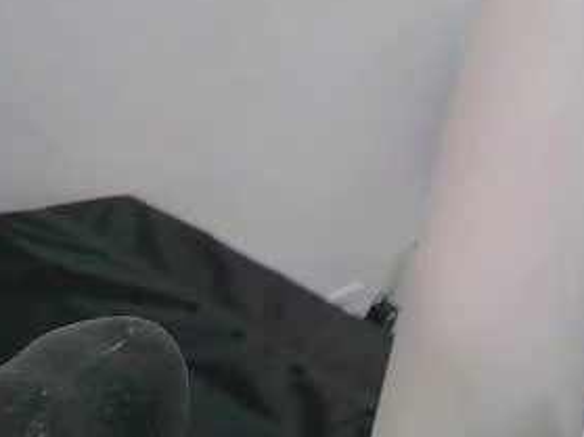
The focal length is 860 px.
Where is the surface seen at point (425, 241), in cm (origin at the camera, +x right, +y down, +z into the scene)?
(2.1, 0.4, 13.4)

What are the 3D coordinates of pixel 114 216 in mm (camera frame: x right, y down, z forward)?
(-150, -1, 740)

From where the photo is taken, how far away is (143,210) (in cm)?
75.6

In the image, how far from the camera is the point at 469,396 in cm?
12.6

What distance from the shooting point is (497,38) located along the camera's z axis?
134 millimetres

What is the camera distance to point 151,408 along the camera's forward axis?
9.1cm

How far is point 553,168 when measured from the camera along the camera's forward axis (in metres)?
0.121

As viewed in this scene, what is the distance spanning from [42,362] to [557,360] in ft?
0.253

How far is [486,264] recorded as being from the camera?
0.125 m

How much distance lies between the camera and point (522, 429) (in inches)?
4.97

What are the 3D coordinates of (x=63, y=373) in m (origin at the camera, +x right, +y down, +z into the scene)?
(-0.021, 0.014, 0.080)

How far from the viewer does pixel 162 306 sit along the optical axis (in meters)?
0.579

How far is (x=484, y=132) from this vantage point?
12.7cm
